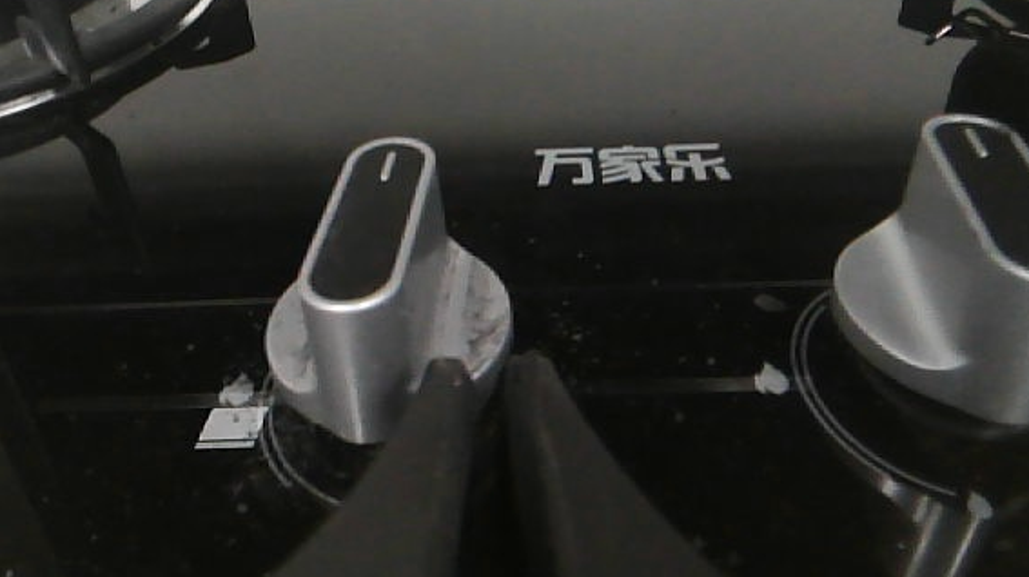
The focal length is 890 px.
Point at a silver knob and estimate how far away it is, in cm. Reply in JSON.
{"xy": [391, 296], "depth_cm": 13.4}
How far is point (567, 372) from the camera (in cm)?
16.9
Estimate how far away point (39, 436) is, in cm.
16.5
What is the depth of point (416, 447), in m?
0.083
